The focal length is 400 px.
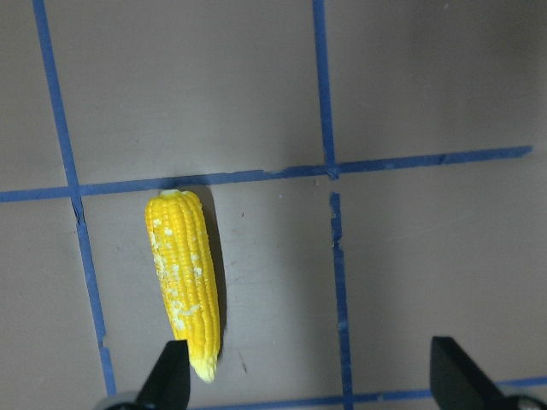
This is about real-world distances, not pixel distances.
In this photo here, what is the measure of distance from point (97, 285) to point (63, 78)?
193 millimetres

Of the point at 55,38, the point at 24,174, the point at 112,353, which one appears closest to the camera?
the point at 55,38

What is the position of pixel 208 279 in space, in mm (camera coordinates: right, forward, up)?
(-58, 347, -64)

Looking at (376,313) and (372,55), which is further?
(376,313)

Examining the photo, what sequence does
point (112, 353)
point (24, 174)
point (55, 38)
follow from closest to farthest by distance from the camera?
1. point (55, 38)
2. point (24, 174)
3. point (112, 353)

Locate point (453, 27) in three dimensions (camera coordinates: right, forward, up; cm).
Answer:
(15.3, 34.1, 15.5)

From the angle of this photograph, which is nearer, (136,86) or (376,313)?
(136,86)

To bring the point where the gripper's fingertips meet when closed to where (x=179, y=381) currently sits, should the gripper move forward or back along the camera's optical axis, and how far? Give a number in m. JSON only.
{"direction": "back", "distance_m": 0.029}

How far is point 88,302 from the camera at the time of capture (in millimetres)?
387

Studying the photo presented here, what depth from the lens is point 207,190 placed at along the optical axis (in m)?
0.367

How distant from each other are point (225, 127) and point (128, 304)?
0.197 meters

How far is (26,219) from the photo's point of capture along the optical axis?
1.214 ft

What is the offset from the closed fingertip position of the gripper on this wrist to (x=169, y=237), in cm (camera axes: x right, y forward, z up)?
(-9.9, 16.2, 3.3)

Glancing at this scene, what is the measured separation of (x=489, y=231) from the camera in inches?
14.86

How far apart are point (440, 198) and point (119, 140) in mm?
300

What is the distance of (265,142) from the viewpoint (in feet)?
1.176

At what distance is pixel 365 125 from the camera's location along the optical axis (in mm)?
356

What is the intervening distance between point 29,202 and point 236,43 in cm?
23.9

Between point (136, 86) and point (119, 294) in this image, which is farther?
point (119, 294)

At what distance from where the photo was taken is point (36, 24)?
1.104 feet

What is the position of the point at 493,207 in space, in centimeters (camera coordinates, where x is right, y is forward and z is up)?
(20.5, 37.3, -0.1)

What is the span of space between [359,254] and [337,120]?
12.9cm

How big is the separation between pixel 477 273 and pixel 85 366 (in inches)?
15.78

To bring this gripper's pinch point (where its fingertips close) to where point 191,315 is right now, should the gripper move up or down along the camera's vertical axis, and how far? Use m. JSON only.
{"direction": "down", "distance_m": 0.036}

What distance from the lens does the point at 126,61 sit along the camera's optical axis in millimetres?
344

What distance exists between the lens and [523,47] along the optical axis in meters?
0.345

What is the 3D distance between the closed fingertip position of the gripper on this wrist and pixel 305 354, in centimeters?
25.8
